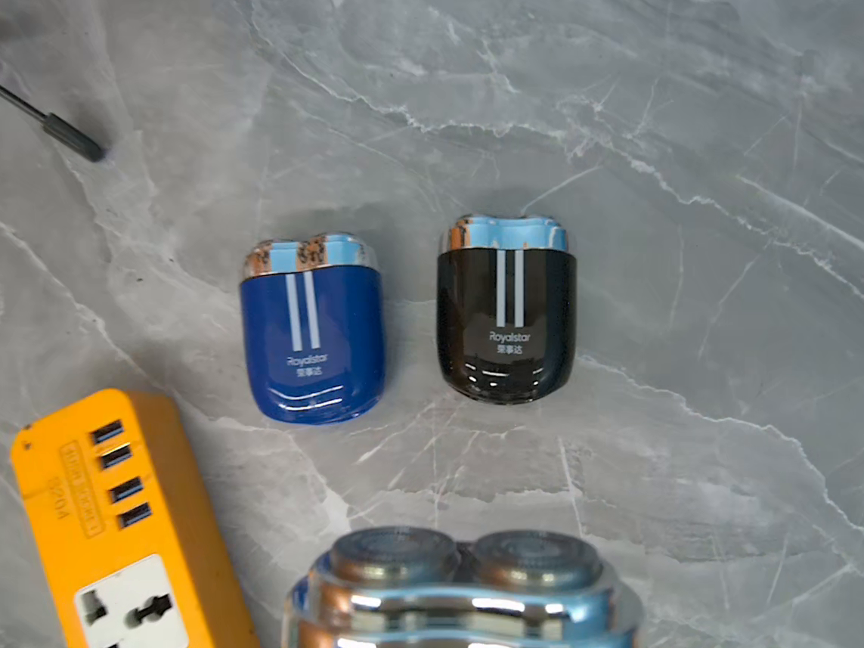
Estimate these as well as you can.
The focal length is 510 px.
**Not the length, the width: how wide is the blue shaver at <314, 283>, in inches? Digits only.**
2.1

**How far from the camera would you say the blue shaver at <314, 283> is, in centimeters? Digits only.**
19.4

